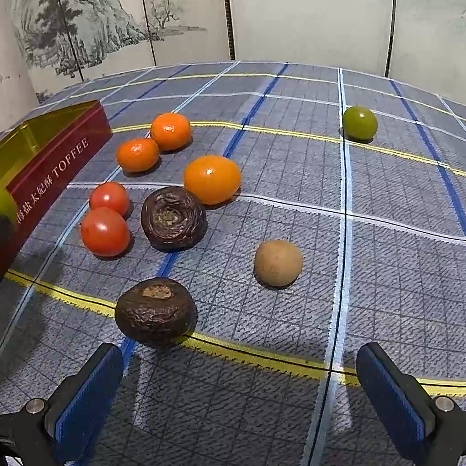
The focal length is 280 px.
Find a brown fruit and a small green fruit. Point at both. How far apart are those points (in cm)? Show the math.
Brown fruit: pixel (278, 263), depth ≈ 14.0 cm
Small green fruit: pixel (359, 122), depth ≈ 22.6 cm
Offset across the image ≈ 16.6 cm
Depth offset = 22.6 - 14.0 = 8.6 cm
Straight-line distance = √(offset across the image² + depth offset²) = √(16.6² + 8.6²) = 18.7 cm
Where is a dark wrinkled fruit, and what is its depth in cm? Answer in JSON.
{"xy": [156, 312], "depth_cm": 12.0}
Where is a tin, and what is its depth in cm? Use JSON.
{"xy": [60, 169], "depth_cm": 22.5}
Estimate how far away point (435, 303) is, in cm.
13.7
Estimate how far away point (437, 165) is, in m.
0.219
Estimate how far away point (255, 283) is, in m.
0.156
